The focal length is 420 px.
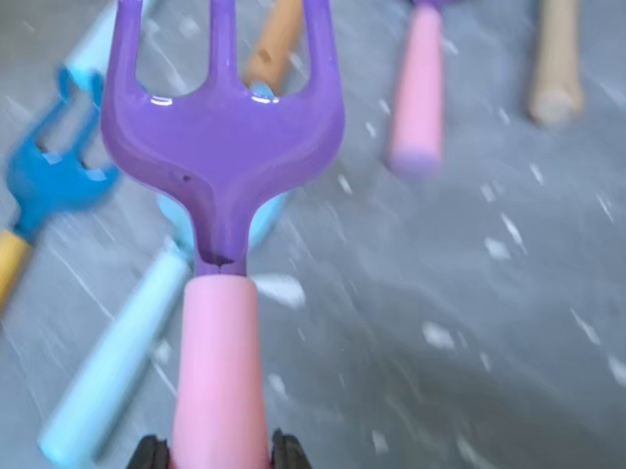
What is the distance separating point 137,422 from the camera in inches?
7.78

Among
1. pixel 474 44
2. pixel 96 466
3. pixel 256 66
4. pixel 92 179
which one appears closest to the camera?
pixel 96 466

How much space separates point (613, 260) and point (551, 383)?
0.07 metres

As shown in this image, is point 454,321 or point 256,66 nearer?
point 454,321

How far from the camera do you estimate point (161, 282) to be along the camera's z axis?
0.21 meters

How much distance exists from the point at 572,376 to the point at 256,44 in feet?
0.78

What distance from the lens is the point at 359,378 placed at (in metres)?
0.21

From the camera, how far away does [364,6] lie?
0.30 metres

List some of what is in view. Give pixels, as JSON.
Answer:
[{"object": "hand rake", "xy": [221, 145]}]

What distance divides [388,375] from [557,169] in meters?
0.14

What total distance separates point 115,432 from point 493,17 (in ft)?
1.04

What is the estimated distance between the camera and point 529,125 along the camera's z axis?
10.64 inches

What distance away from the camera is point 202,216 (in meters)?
0.10

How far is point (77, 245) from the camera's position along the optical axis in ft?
0.74

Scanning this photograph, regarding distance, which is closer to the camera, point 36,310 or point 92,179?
point 36,310

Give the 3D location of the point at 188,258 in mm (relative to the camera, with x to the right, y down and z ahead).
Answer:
(-67, 12, 221)

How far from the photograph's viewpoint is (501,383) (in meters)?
0.22

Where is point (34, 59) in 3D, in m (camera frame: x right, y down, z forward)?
(-0.204, -0.121, 0.270)
